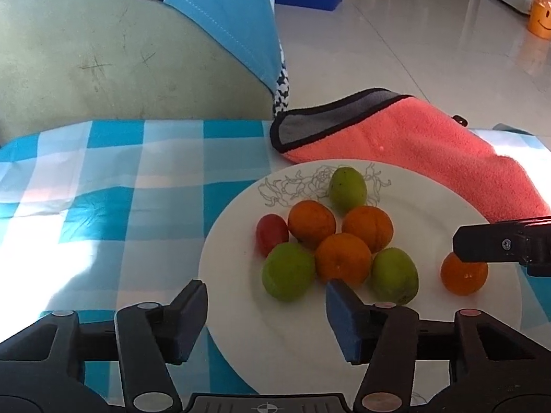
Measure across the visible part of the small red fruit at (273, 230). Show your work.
Actual span: about 2.2 cm
Opposite edges: (256, 242), (285, 222)
Span in the image = sqrt((285 - 256)^2 + (242 - 222)^2) = 35 px
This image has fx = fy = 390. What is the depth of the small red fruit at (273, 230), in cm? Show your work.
Distance = focal length * actual span / span in the image = 390 * 2.2 / 35 = 24.5 cm
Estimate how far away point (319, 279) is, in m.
0.23
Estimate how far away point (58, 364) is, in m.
0.07
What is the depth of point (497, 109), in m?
1.09
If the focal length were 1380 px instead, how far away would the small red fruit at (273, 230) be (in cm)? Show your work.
Distance = focal length * actual span / span in the image = 1380 * 2.2 / 35 = 86.7 cm
